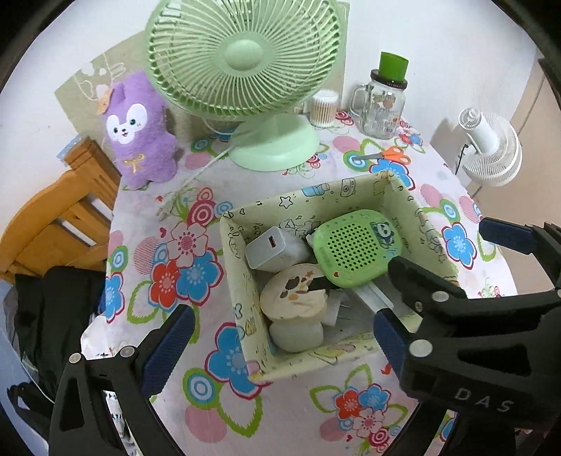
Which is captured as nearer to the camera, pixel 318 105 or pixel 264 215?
pixel 264 215

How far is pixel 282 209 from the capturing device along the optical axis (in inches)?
8.10

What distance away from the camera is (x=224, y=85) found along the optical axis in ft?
0.556

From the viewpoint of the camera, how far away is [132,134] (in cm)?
25.9

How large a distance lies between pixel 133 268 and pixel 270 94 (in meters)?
0.315

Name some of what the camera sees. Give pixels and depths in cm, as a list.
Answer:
- green desk fan [245, 70]: 15.5 cm
- pale green fabric box [238, 281]: 17.2 cm
- green panda speaker [354, 251]: 20.1 cm
- purple plush [139, 130]: 26.1 cm
- white charger [272, 247]: 20.6 cm
- cream round case [293, 293]: 20.6 cm

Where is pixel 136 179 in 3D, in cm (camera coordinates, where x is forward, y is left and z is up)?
(32.6, 27.7, 12.4)

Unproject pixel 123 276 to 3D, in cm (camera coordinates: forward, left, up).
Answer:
(27.7, 25.9, -5.1)

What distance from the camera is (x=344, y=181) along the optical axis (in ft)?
0.667

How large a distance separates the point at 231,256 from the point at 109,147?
42.8 cm

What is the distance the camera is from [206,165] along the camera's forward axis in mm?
360

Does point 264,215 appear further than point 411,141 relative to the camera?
No

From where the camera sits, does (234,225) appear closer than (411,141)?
Yes

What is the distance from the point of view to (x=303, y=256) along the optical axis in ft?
0.777

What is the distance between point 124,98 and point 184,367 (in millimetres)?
432

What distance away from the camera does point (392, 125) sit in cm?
33.7

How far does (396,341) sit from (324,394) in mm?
178

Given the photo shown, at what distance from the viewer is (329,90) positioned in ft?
1.155
